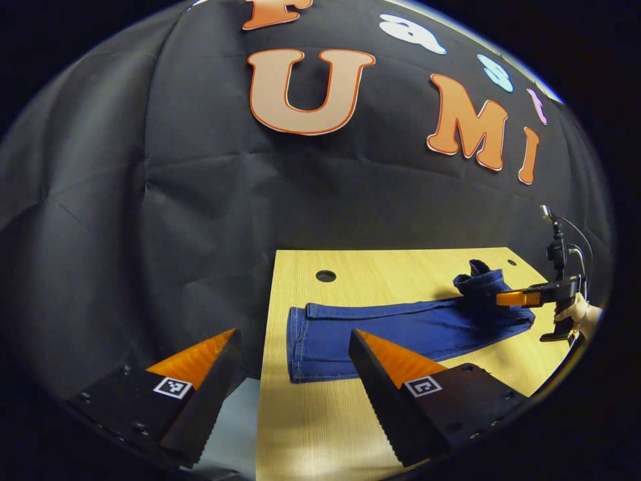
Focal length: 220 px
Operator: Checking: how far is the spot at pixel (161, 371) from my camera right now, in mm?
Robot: About 65 millimetres.
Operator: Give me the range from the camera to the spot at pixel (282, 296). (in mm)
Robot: It's roughly 500 millimetres from the lens.
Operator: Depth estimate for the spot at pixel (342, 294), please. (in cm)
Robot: Estimated at 52.8 centimetres.
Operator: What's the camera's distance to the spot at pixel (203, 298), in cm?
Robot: I'd estimate 57.0 centimetres.
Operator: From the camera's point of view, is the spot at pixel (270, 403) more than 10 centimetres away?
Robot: Yes
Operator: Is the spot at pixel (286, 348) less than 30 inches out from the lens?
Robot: Yes
